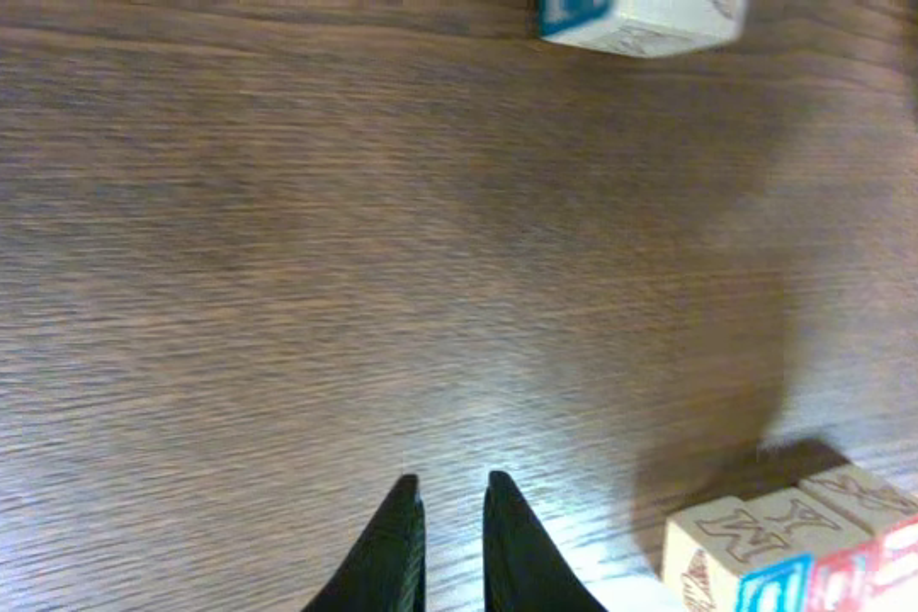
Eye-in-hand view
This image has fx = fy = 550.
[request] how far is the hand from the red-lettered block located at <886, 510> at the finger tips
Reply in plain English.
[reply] The straight-line distance between the gripper tips and the red-lettered block located at <886, 510> is 17.6 centimetres.
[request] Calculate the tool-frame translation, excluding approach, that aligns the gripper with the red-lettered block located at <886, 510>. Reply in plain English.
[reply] The in-plane displacement from the gripper axis to the red-lettered block located at <886, 510> amounts to 14.7 centimetres to the right and 7.2 centimetres down.
